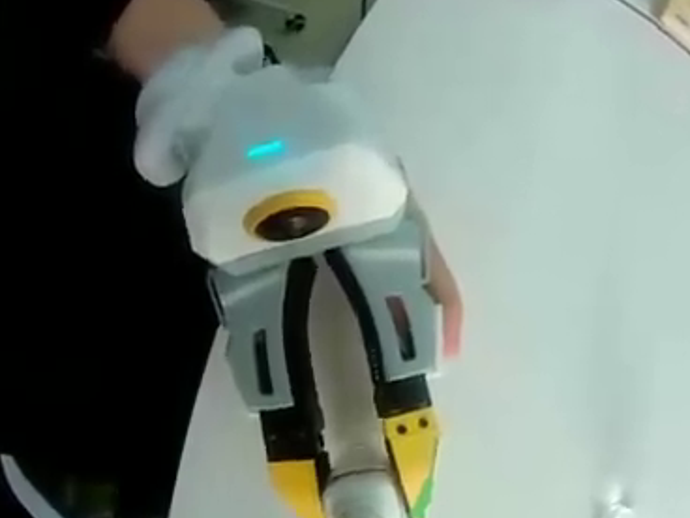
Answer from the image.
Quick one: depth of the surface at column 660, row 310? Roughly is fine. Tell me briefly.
Roughly 22 centimeters from the viewpoint.

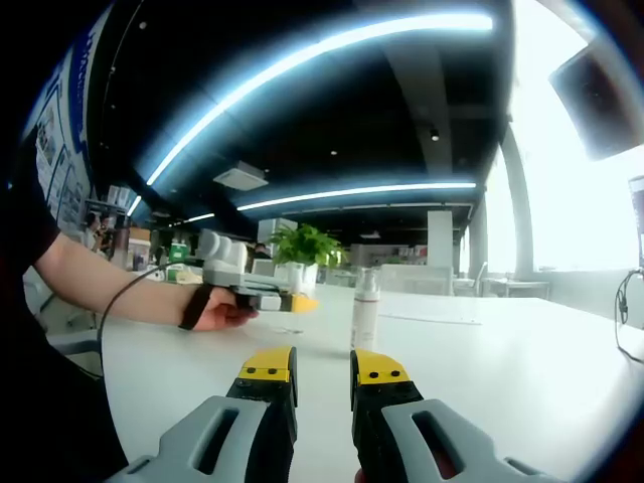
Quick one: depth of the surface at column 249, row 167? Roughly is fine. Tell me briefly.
Roughly 366 centimeters from the viewpoint.

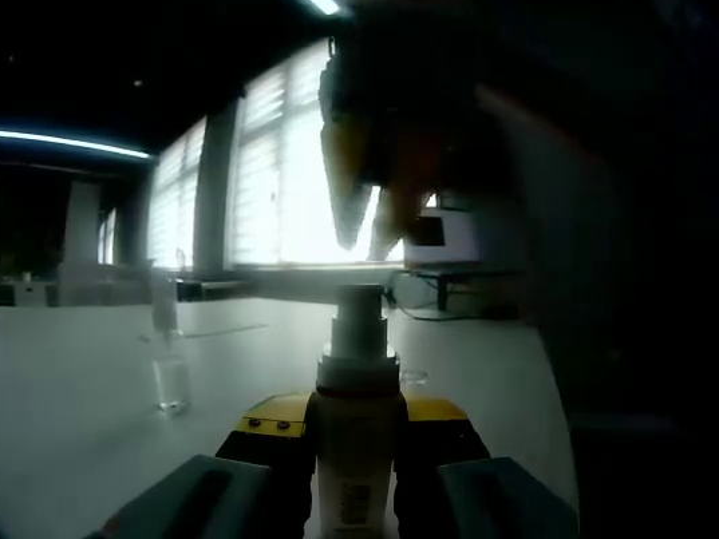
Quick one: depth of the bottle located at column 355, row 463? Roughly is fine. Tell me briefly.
Roughly 9 centimeters from the viewpoint.

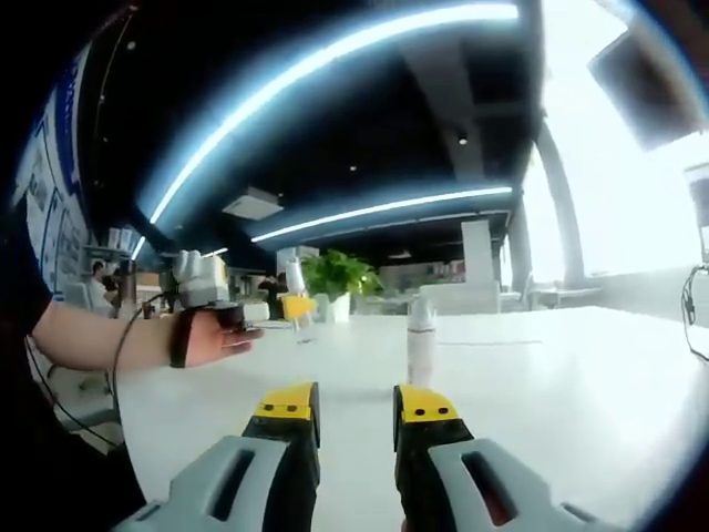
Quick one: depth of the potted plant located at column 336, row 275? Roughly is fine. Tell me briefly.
Roughly 95 centimeters from the viewpoint.

